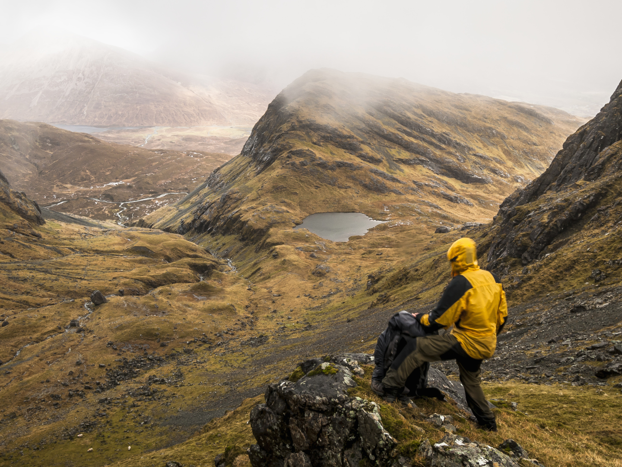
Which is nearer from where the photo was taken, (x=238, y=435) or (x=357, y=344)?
(x=238, y=435)

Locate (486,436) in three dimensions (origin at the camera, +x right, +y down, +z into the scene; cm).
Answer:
(500, 585, 1156)

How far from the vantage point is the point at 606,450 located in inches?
488

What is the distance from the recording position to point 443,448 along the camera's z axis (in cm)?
1015

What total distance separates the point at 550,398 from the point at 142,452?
36.8 metres

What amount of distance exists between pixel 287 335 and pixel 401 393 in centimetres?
6374

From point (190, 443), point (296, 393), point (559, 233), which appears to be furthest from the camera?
point (559, 233)

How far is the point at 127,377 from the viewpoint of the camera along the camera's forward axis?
60009mm

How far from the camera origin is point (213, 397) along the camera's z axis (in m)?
49.7

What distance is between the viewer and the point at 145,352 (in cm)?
6830

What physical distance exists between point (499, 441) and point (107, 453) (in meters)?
41.6

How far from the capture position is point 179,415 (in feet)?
151

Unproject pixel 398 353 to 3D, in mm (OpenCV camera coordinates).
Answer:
(2604, 3658, 12012)

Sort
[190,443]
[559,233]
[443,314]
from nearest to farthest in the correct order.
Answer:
[443,314]
[190,443]
[559,233]

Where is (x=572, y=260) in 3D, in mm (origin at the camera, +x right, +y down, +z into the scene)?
(27951, 2853, 43817)

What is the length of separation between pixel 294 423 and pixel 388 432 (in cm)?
358

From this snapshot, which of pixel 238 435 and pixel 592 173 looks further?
pixel 592 173

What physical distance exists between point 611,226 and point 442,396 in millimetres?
44257

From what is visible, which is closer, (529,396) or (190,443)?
(529,396)

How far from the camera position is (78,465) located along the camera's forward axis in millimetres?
36910

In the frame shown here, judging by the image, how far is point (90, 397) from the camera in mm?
53145

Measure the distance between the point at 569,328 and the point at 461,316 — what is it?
27.0 metres

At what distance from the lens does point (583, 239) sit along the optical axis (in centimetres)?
4729
